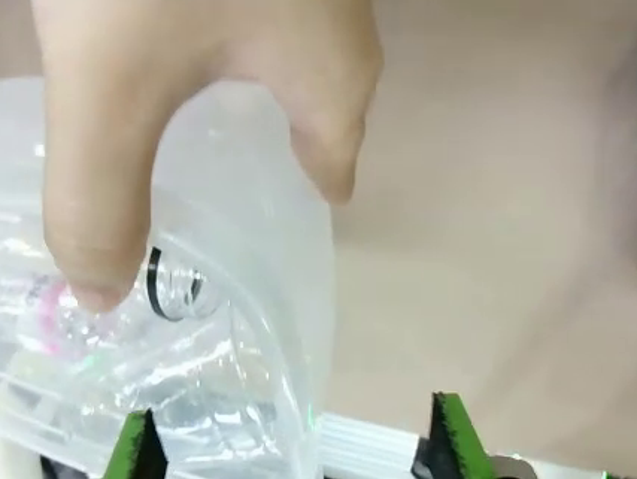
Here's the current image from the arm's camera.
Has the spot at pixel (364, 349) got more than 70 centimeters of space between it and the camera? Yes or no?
no
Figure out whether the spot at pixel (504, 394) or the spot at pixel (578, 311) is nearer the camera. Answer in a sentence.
Measured from the camera, the closer of the spot at pixel (578, 311) and the spot at pixel (504, 394) is the spot at pixel (578, 311).
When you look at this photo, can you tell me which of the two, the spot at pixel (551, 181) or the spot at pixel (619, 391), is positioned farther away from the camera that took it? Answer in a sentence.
Depth comparison of the spot at pixel (551, 181) and the spot at pixel (619, 391): the farther is the spot at pixel (619, 391).
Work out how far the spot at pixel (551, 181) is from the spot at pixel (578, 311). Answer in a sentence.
The Euclidean distance from the spot at pixel (551, 181) to the spot at pixel (578, 311) measures 12 centimeters.
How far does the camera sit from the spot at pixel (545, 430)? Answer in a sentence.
The distance between the lens and the spot at pixel (545, 430) is 49 centimeters.
